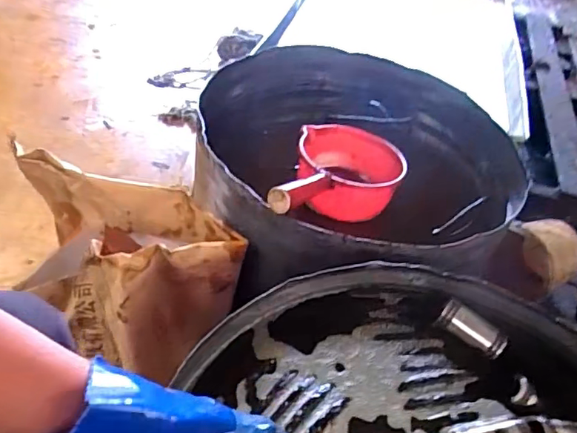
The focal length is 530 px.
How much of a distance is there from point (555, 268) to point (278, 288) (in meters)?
0.55

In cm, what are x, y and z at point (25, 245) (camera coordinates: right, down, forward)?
(-48.8, 5.5, 102.3)

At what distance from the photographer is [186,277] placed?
0.70m

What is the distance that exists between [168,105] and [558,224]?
929 millimetres

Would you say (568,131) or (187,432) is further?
(568,131)

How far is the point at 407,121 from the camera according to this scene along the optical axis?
954mm

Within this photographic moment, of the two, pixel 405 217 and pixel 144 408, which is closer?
pixel 144 408

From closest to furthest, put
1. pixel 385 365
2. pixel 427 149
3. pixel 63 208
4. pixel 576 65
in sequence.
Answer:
pixel 385 365
pixel 63 208
pixel 427 149
pixel 576 65

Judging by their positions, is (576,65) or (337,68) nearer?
(337,68)

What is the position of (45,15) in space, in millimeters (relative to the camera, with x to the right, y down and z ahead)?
(-700, -582, 1585)

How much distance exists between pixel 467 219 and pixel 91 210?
0.56 meters

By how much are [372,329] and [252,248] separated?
210 mm

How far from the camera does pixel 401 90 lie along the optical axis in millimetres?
1012

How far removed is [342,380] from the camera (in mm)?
555

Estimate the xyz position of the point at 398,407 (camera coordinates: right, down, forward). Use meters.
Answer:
(0.113, 0.197, 0.542)

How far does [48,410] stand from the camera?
35.4cm

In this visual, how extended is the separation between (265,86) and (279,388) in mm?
610

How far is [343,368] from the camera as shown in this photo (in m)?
0.56

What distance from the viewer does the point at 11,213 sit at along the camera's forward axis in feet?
3.55

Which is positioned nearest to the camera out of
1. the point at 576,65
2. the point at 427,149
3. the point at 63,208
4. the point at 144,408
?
the point at 144,408

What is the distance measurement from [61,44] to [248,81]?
770mm

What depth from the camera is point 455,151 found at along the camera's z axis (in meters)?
1.02

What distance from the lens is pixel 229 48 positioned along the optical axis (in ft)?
4.54
